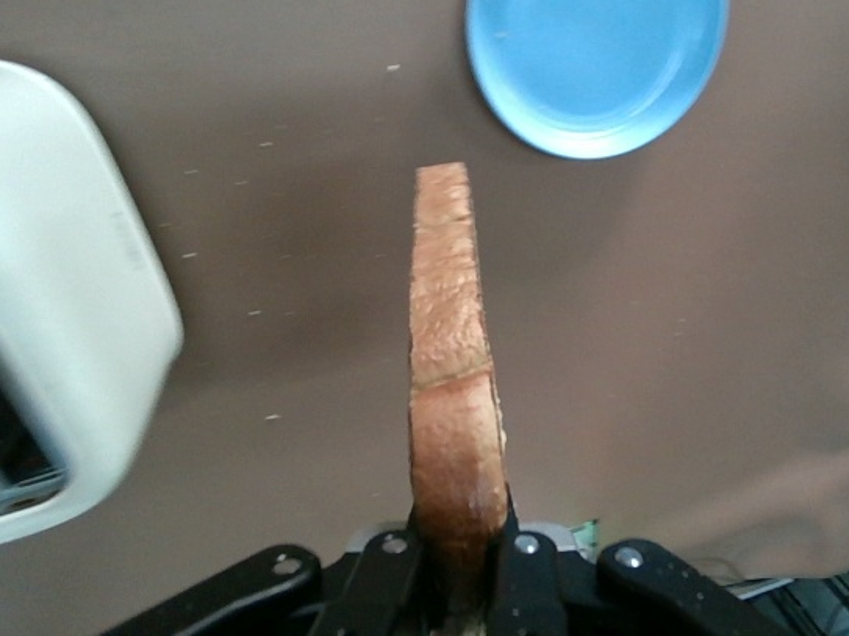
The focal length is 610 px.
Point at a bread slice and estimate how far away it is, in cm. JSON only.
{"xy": [457, 433], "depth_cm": 11.2}
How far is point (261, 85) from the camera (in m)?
0.406
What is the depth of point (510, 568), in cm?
10.7
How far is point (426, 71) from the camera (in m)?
0.434
